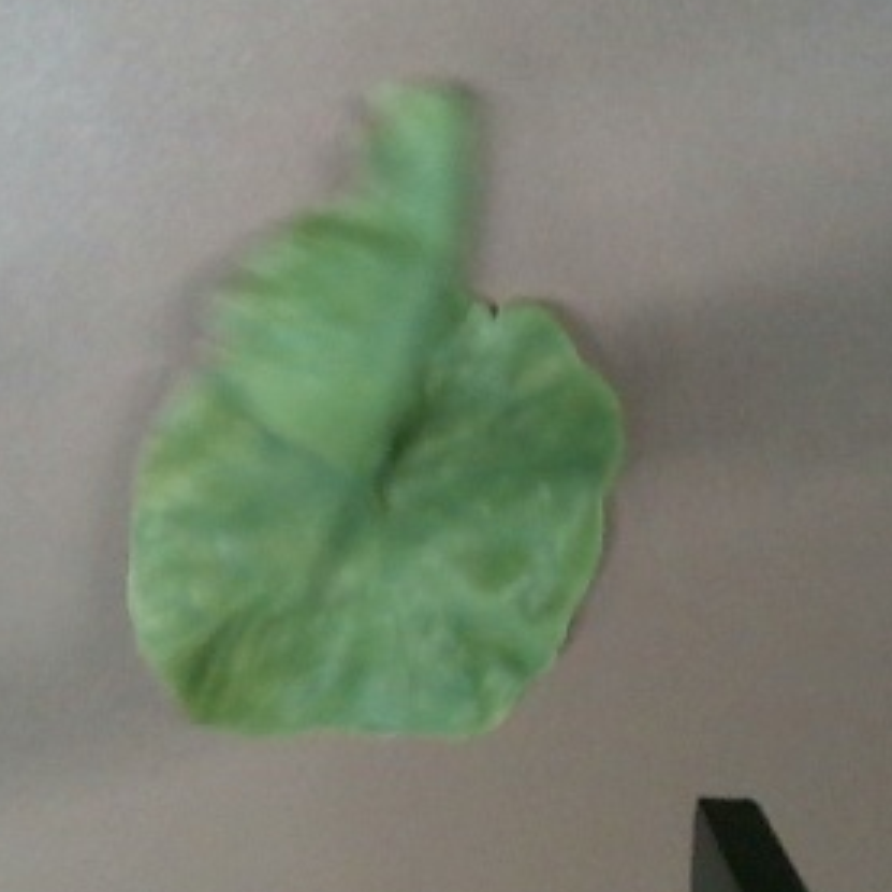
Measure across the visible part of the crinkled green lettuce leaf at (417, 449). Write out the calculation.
True size ≈ 9.5 cm
Edges: (215, 349), (600, 541)
Size in the image = √((600 − 215)² + (541 − 349)²) = 430 px
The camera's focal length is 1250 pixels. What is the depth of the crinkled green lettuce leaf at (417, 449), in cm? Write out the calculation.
Distance from the camera = focal length × true size ÷ size in the image = 1250 × 9.5 ÷ 430 = 27.6 cm
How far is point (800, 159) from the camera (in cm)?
26.0
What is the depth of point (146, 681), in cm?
29.2
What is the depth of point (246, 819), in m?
0.30
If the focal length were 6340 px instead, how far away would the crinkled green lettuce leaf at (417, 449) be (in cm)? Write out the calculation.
Distance from the camera = focal length × true size ÷ size in the image = 6340 × 9.5 ÷ 430 = 140.1 cm
